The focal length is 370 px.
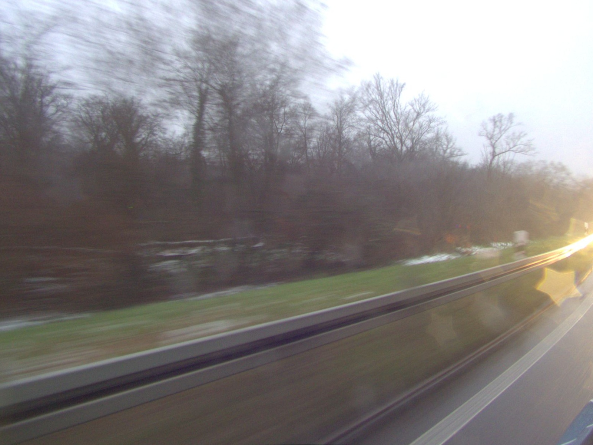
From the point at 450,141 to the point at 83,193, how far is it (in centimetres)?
7281

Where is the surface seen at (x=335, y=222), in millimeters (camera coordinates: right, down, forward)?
(1366, -4, 12678)

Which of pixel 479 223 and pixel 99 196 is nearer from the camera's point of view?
pixel 99 196

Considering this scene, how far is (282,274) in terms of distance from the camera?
11523 millimetres

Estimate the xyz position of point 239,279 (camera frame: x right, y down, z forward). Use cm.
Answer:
(-159, 154, 1047)

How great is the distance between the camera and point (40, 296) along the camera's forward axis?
877 centimetres

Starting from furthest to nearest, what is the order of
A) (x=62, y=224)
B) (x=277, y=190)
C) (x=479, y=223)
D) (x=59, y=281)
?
(x=479, y=223) → (x=277, y=190) → (x=62, y=224) → (x=59, y=281)

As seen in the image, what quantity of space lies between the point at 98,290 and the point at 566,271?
11.5m

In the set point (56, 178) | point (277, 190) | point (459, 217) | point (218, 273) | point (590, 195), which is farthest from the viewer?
point (590, 195)

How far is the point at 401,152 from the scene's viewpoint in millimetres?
39125

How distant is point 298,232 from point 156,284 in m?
5.59

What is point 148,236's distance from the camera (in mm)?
9655

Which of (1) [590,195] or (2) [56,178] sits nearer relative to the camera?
(2) [56,178]

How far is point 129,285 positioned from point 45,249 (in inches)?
80.2

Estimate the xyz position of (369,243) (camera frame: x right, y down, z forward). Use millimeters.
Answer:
(2864, 787, 14360)

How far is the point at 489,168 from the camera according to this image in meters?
38.2

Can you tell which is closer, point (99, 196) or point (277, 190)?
point (99, 196)

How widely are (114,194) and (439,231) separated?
51.5 feet

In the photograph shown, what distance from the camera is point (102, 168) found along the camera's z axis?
9067mm

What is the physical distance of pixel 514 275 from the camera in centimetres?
706

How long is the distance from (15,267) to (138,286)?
8.60 ft

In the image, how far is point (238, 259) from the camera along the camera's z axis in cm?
1178

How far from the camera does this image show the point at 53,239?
333 inches
